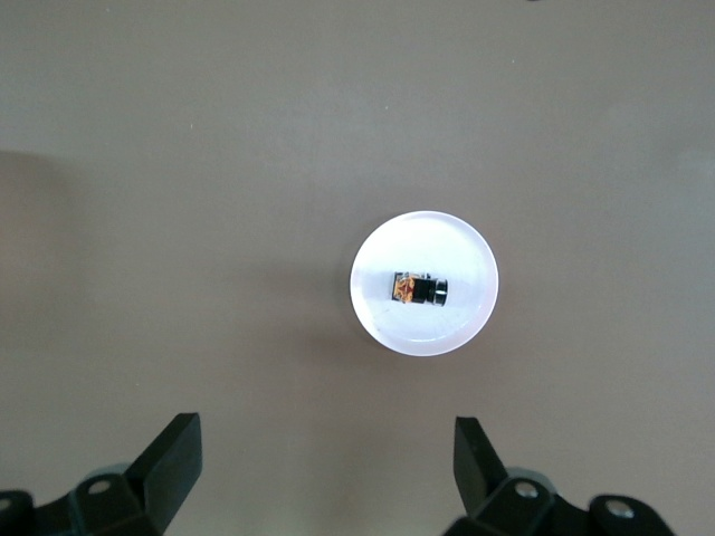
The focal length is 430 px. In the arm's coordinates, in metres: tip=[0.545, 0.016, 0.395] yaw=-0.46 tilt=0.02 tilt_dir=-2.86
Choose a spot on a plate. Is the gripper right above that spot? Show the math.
Plate: pixel (420, 242)
Spot straight below the gripper: (354, 277)
Error right in the picture ≈ 0.084 m
Error up in the picture ≈ 0.042 m
Picture right, in the arm's axes = (cos(yaw), sin(yaw)) = (cos(-0.46), sin(-0.46)) = (0.896, -0.444)
Picture up, in the arm's axes = (-sin(yaw), cos(yaw)) = (0.444, 0.896)
Move = error right * picture right + error up * picture up = 0.084 * (0.896, -0.444) + 0.042 * (0.444, 0.896) = (0.094, 0.000) m
Target = tip + move = (0.545, 0.016) + (0.094, 0.000) = (0.639, 0.016) m
Distance to move = sqrt(0.094^2 + 0.000^2) = 0.094 m
Lined up (within 0.02 m)? 0.094 >= 0.02, so no
